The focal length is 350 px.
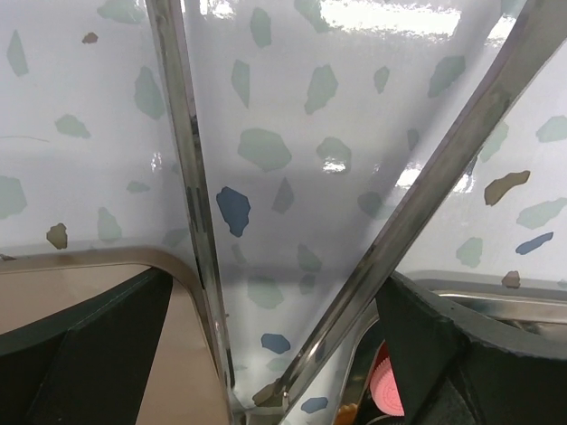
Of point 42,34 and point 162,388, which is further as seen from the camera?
point 162,388

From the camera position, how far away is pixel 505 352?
2.50 inches

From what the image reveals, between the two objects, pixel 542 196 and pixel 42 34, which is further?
pixel 542 196

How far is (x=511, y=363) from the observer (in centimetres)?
5.9

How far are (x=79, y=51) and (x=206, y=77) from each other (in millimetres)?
42

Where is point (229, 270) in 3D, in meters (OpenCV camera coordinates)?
(-0.024, 0.025, 0.154)

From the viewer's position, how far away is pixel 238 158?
5.21 inches

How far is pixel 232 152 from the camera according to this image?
131 millimetres

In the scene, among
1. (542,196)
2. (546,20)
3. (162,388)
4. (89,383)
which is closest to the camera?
(89,383)

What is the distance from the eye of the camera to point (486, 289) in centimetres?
15.5

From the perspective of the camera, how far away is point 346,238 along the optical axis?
0.147 meters

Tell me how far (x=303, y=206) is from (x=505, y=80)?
0.278 feet

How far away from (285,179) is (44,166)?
0.091m

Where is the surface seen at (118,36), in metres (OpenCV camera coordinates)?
(-0.054, -0.057, 0.115)

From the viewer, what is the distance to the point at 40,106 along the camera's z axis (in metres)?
0.124

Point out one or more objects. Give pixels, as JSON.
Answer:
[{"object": "beige lid", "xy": [78, 297]}]

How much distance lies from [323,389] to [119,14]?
18.9 cm

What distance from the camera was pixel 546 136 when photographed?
12.9 centimetres
